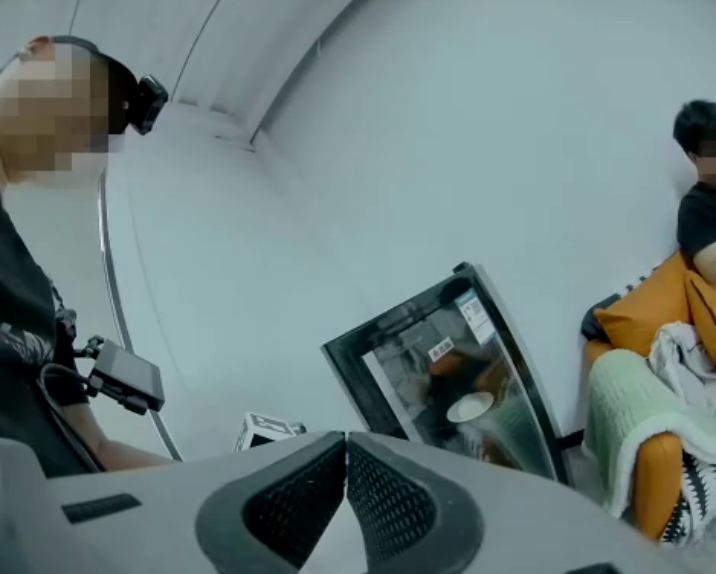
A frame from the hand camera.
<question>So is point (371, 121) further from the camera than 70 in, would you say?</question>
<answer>No</answer>
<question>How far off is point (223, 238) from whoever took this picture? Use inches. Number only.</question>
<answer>38</answer>
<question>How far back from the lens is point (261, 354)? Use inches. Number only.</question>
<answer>31</answer>
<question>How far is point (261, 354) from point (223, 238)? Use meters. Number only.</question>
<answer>0.58</answer>
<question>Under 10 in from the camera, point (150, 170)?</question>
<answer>No</answer>
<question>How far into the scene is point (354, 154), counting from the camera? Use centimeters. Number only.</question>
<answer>124</answer>
